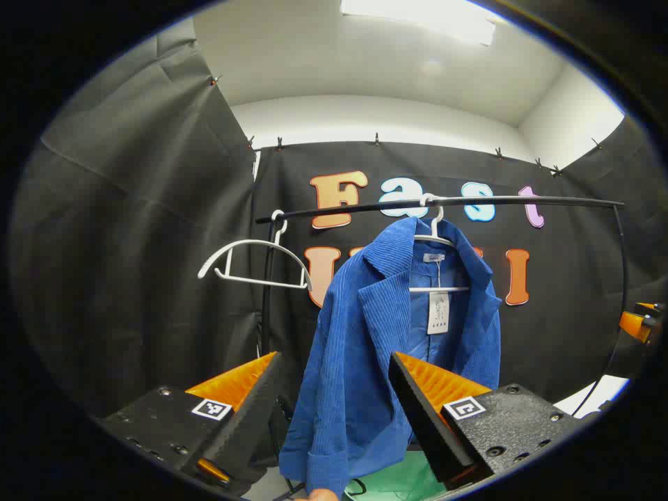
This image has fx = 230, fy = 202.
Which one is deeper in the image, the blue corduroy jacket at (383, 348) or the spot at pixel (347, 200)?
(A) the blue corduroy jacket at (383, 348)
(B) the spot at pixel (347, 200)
B
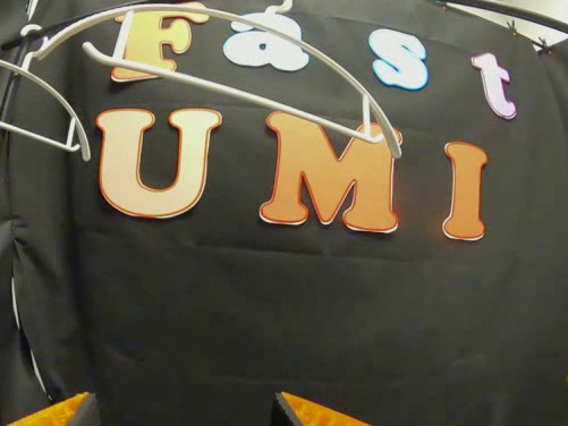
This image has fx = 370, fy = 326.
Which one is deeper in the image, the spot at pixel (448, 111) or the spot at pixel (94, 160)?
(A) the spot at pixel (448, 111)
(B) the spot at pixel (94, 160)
A
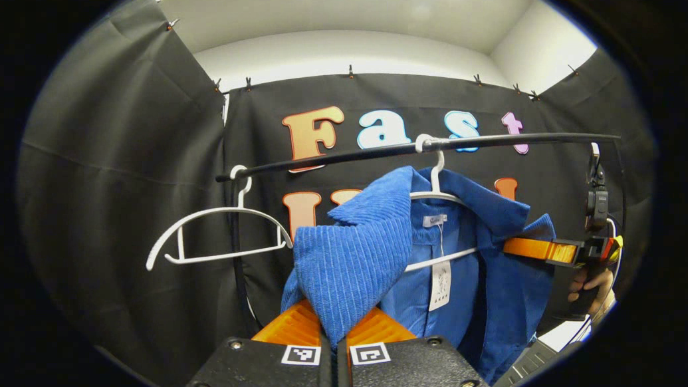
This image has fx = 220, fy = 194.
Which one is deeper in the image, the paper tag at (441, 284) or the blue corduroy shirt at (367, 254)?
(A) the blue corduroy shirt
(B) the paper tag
B
